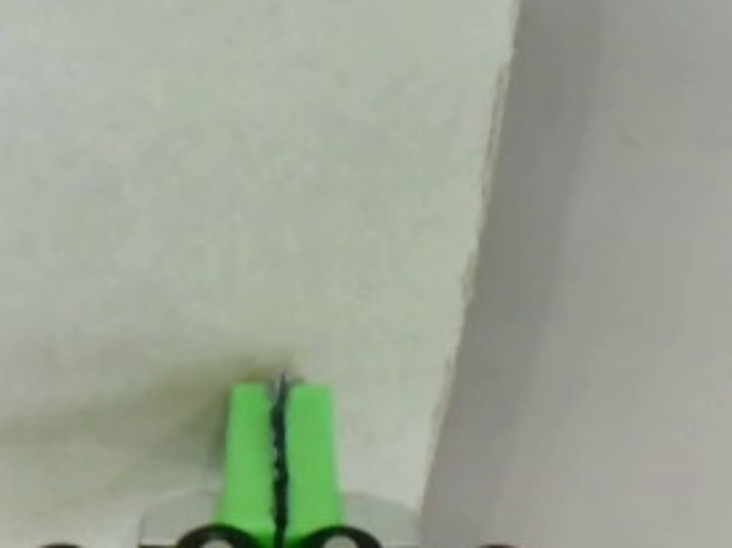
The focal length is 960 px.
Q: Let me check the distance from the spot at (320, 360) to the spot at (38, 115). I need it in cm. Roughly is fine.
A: That's roughly 5 cm.
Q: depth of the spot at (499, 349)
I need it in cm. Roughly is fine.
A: Close to 23 cm.
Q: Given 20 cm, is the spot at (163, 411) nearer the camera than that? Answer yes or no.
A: Yes
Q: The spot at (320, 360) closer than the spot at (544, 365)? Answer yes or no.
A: Yes
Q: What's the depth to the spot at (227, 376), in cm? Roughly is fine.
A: About 13 cm.
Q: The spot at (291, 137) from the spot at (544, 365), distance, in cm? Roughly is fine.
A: Somewhere around 13 cm.
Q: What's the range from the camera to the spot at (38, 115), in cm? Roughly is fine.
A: Somewhere near 11 cm.
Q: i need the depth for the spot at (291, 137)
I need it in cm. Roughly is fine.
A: Roughly 12 cm from the viewpoint.
